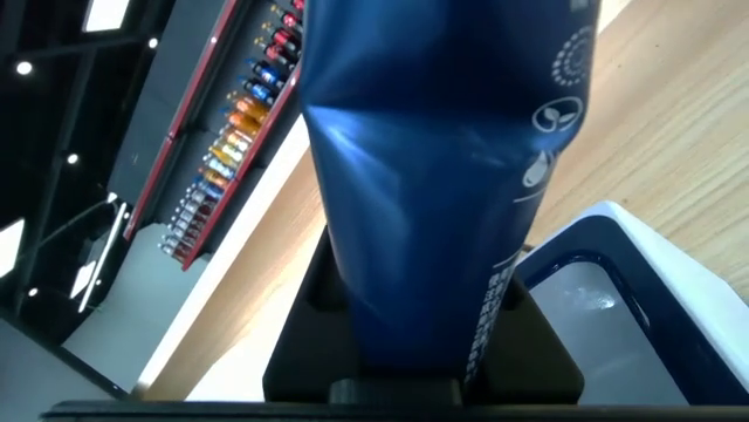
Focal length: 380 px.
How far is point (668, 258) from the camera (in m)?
0.12
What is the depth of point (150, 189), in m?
2.02
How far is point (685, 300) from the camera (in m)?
0.10
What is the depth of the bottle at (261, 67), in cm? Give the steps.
Physical size ~ 20.6 cm
Endpoints: (249, 57), (282, 87)
Size in the image = sqrt((282 - 249)**2 + (87 - 57)**2) = 45 px
Depth = focal length * physical size / size in the image = 380 * 20.6 / 45 = 174.0 cm
